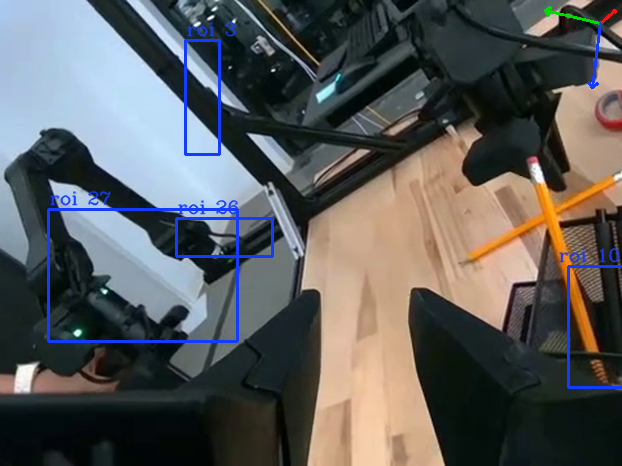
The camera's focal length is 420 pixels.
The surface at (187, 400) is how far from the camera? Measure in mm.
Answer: 35 mm
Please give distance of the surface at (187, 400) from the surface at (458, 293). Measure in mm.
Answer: 442 mm
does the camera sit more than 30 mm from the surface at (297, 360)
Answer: yes
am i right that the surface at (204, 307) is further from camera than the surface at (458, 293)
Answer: yes
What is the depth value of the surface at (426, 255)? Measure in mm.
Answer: 518 mm
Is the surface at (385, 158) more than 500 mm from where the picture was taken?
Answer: yes
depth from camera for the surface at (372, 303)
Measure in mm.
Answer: 523 mm
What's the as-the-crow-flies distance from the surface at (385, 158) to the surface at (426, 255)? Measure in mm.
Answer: 284 mm
